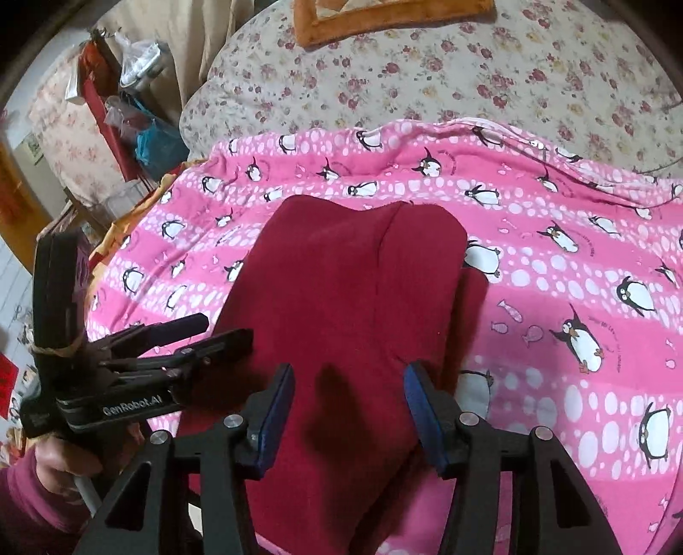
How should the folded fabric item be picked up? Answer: Pinch through all its layers and lift slowly so it doesn't unfold.
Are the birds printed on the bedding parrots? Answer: No, they're penguins.
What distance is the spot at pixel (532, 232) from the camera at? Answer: 23 centimeters
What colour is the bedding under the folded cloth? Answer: Pink with white spots
